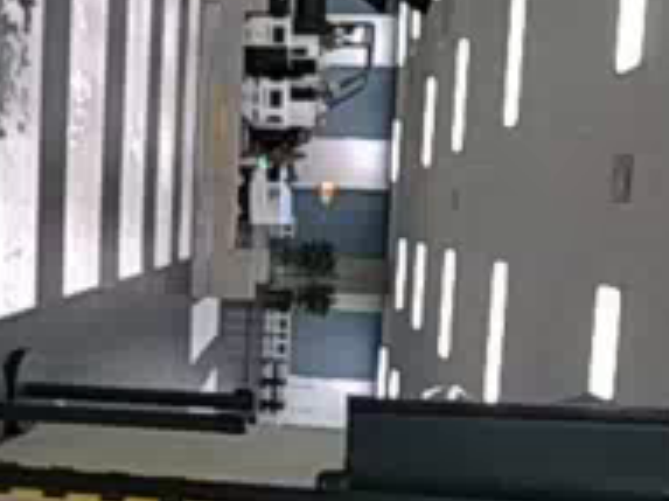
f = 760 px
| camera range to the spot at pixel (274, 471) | 2.52 m. |
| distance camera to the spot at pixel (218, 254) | 7.05 m. |
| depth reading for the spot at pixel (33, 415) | 2.30 m. |
